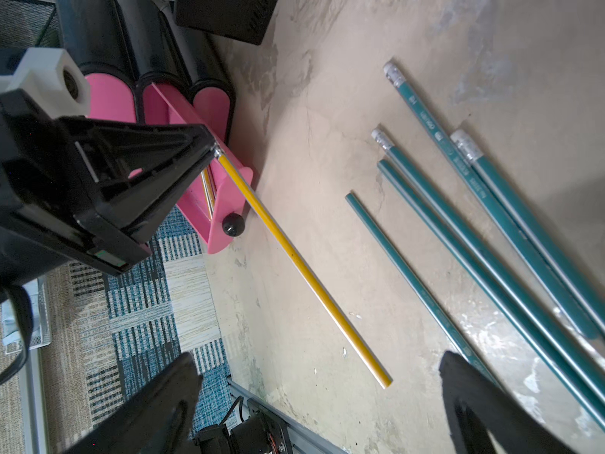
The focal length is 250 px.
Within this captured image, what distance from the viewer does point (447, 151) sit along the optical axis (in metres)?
0.14

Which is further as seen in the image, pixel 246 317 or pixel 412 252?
pixel 246 317

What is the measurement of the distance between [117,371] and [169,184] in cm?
75.3

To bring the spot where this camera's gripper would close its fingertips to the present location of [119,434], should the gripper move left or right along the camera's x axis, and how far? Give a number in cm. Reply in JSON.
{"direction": "left", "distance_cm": 5.0}

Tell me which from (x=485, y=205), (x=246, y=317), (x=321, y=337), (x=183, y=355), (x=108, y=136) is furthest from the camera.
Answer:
(x=246, y=317)

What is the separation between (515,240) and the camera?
0.12m

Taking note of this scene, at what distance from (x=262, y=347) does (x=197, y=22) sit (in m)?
0.45

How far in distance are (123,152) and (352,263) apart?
186mm

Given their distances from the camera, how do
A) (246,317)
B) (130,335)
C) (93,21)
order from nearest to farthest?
(93,21), (246,317), (130,335)

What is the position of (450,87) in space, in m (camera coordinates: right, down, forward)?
(0.083, -0.073, 0.138)

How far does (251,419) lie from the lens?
51.0 cm

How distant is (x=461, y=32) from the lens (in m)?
0.13

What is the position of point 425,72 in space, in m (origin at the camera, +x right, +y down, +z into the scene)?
(0.074, -0.086, 0.147)

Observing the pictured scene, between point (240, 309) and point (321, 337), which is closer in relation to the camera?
point (321, 337)

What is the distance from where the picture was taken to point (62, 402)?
638 mm

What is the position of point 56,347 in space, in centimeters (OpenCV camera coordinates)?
(-59.4, 27.2, 65.9)

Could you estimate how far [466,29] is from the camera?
0.13 metres

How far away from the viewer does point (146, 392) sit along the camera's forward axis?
0.08 m

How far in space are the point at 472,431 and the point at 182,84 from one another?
407 mm

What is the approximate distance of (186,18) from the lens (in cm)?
25.4

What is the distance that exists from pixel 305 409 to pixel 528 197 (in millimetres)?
371

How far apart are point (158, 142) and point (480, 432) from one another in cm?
21.5

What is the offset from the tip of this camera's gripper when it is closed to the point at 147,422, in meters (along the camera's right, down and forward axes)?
(-0.048, 0.000, -0.023)

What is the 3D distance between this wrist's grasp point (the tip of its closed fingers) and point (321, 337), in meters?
0.21

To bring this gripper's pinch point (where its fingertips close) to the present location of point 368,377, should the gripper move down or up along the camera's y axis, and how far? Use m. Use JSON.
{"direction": "down", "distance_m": 0.082}

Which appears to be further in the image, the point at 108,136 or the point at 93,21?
the point at 93,21

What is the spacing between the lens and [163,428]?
83 mm
